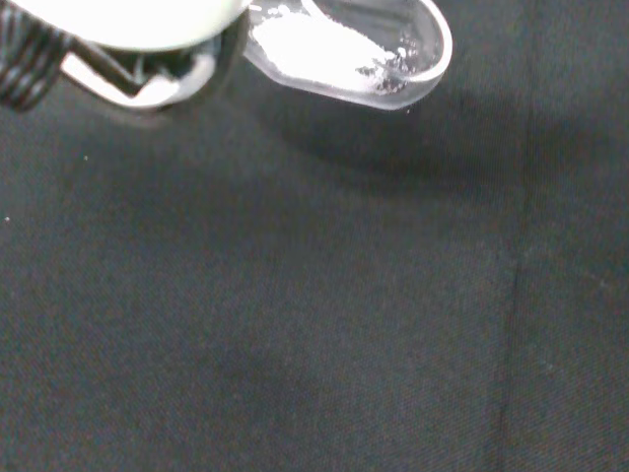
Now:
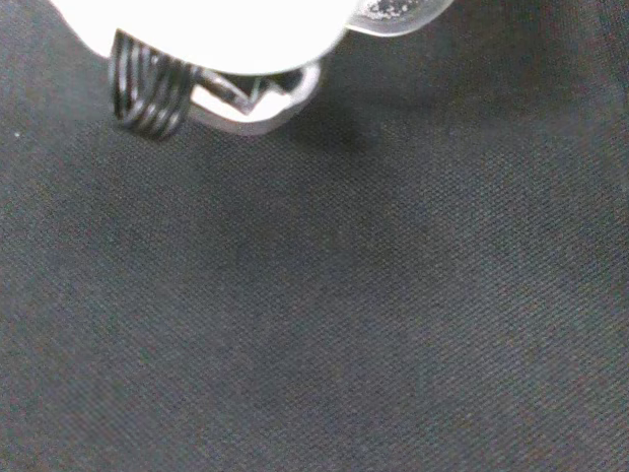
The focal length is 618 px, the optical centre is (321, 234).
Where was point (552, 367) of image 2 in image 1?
[436, 382]
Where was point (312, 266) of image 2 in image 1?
[282, 285]
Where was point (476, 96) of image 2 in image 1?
[423, 179]
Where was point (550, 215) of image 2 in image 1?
[458, 275]
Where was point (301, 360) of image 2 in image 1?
[263, 350]
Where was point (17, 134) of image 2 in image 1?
[84, 155]
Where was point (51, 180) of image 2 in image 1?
[105, 193]
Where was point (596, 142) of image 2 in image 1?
[502, 226]
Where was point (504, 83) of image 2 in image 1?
[445, 172]
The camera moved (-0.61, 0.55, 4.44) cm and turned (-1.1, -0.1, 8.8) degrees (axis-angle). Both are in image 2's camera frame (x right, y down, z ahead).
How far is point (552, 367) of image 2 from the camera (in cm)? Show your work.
In image 1: (436, 382)
Lens distortion: small
Without the rotation = (436, 382) rotated by (1.1, 0.1, -8.8) degrees = (457, 350)
Shift in x = 457 - 552 = -95 px
Pixels from centre = 457 - 321 = 136 px
Depth = (focal length * move right - pixels from centre * move ahead) / shift = (618 * (-0.61) - 136 * 4.44) / (-95) = (-376.98 - 603.84) / (-95) = -980.82 / (-95) = 10.3 cm
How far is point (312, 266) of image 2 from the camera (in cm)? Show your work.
In image 1: (282, 285)
Lens distortion: small
Without the rotation = (282, 285) rotated by (1.1, 0.1, -8.8) degrees = (290, 278)
Shift in x = 290 - 312 = -22 px
Pixels from centre = 290 - 321 = -31 px
Depth = (focal length * move right - pixels from centre * move ahead) / shift = (618 * (-0.61) - (-31) * 4.44) / (-22) = (-376.98 - (-137.64)) / (-22) = -239.34 / (-22) = 10.9 cm
